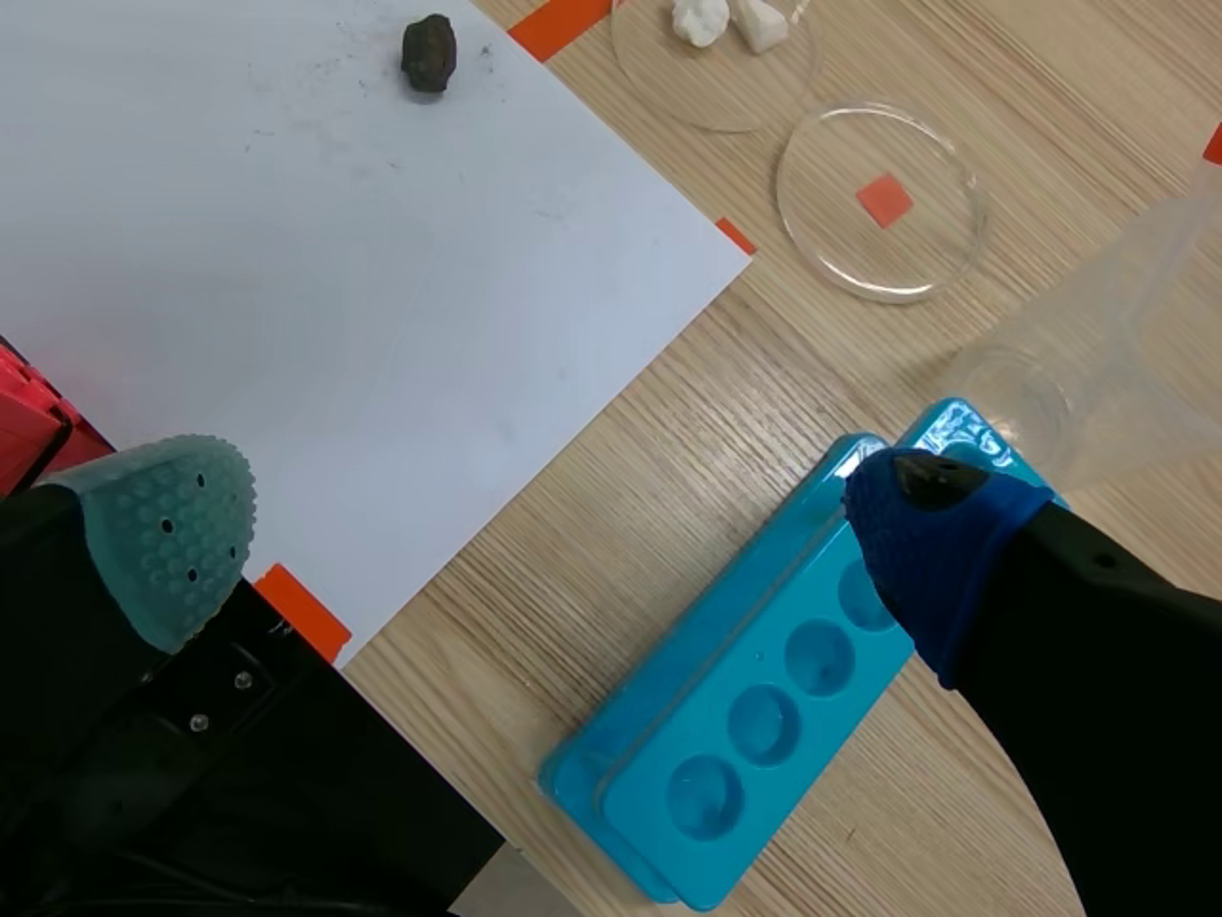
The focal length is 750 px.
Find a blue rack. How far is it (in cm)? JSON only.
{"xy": [766, 726], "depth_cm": 20.8}
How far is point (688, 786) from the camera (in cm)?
20.1
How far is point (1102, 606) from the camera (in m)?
0.070
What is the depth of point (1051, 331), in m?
0.257
